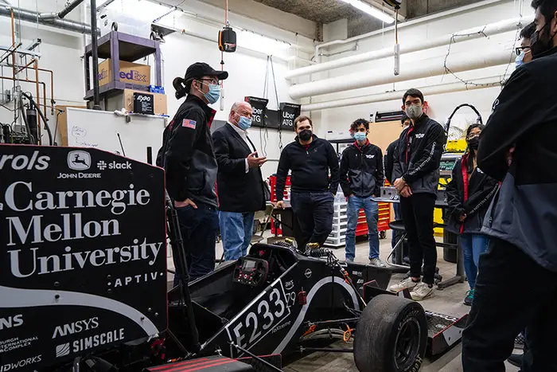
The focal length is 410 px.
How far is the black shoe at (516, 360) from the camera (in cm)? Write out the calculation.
Edges: (507, 359), (522, 359)
Real size parallel to the image plane ~ 8.7 cm
Size in pixels = 522 - 507 = 15 px
Distance from the camera = focal length * real size / size in pixels = 410 * 8.7 / 15 = 237.8 cm
